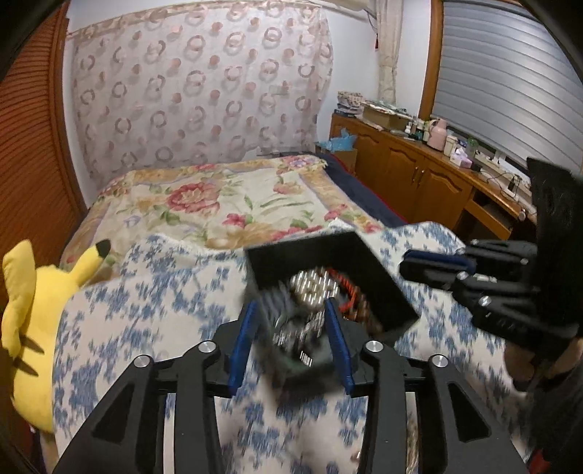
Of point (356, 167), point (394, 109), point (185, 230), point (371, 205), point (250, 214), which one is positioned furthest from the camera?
point (356, 167)

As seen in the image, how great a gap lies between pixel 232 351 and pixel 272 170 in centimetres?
120.5

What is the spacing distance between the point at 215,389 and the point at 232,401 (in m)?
0.125

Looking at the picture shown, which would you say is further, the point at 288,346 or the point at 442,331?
the point at 442,331

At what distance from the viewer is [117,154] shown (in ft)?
4.479

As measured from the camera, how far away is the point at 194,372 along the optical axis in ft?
0.204

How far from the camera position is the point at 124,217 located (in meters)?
0.741

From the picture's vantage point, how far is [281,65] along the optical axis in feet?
4.745

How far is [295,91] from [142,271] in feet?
6.230

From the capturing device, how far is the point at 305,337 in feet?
0.589

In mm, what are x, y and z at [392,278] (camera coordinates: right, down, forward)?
(98, 30, 201)

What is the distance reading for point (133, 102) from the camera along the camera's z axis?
3.826 feet

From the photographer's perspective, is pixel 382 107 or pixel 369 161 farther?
pixel 369 161

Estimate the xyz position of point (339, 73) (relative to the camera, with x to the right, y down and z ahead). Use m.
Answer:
(0.469, -1.693, 1.647)

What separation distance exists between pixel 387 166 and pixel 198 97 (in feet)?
5.264

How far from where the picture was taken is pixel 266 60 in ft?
4.531

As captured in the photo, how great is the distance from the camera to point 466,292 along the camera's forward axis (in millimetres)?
106
